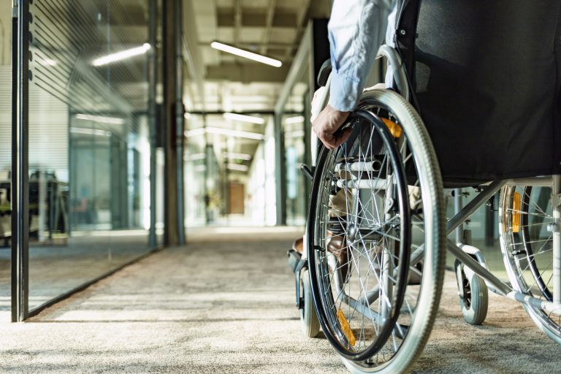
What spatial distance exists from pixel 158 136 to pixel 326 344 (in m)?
3.92

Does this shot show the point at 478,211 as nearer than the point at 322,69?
No

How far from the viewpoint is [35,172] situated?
6.37ft

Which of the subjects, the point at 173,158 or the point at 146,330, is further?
the point at 173,158

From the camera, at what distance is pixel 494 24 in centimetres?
98

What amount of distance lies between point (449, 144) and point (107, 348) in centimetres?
102

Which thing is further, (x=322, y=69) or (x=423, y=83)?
(x=322, y=69)

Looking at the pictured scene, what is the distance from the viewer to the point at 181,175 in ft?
18.0

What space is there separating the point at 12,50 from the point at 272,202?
405 inches

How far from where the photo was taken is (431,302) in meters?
0.79

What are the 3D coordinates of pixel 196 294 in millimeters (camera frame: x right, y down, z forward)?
(-369, 472, 2271)

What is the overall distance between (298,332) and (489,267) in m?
1.39

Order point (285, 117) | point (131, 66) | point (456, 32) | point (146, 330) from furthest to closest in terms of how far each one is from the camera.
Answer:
point (285, 117)
point (131, 66)
point (146, 330)
point (456, 32)

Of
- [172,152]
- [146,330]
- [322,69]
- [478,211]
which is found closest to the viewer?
[322,69]

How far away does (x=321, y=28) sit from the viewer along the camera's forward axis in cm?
561

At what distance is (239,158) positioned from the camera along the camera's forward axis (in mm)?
22875

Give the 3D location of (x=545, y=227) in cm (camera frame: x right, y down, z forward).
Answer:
(107, 16, 207)

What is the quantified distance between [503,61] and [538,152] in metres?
0.19

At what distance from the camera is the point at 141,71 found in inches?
164

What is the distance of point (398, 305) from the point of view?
2.73ft

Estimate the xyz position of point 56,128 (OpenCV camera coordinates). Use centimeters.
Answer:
(-95, -25, 219)

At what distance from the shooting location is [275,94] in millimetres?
12312

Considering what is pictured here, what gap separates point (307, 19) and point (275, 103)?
4.70 metres
